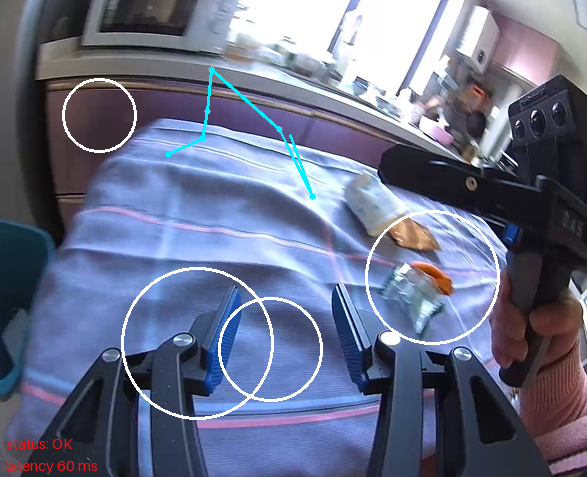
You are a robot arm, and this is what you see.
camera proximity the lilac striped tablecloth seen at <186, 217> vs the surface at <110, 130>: lilac striped tablecloth seen at <186, 217>
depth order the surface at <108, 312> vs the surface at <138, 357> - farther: surface at <108, 312>
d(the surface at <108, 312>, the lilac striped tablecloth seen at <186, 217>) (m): 0.11
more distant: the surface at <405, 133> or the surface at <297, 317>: surface at <405, 133>
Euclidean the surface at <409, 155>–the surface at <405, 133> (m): 0.86
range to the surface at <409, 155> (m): 0.14
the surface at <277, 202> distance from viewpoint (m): 0.25
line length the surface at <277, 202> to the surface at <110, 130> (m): 0.47
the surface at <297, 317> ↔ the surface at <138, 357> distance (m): 0.12
